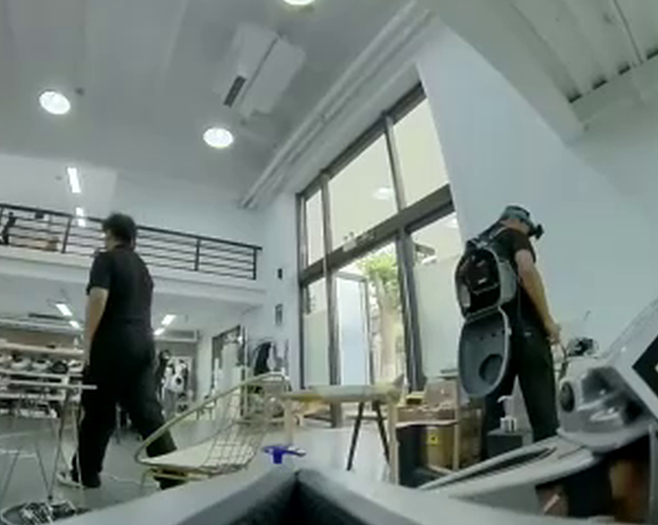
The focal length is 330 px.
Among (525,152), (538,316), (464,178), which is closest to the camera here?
(538,316)

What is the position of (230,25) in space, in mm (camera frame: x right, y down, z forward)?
(-1333, -3474, 4155)

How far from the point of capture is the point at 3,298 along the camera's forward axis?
437.5 centimetres

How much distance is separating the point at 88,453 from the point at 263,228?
18.874 feet

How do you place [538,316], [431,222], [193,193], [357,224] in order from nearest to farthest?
1. [538,316]
2. [431,222]
3. [357,224]
4. [193,193]

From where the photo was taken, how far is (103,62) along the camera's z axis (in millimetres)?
4215

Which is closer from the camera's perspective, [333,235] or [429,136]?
[429,136]

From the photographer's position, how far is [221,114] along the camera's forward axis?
18.360 feet

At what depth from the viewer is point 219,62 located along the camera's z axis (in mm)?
4686

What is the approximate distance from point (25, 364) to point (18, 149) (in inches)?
171.58

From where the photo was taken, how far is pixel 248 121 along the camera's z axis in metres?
5.741

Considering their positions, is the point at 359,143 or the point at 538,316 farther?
the point at 359,143

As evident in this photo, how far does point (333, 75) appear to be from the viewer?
16.469 feet

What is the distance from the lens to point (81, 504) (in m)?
1.169

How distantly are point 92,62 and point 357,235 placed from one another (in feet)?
16.684

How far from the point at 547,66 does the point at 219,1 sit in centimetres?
414.6

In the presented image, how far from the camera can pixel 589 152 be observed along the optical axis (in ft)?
7.201

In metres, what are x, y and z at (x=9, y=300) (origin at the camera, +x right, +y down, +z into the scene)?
(-5.915, 0.577, 4.498)

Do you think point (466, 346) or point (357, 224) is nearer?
point (466, 346)

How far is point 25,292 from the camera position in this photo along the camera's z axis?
4477mm

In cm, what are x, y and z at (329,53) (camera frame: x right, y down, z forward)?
(5.0, -318.4, 465.8)

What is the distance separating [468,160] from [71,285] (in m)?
5.959

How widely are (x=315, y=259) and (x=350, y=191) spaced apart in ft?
4.358
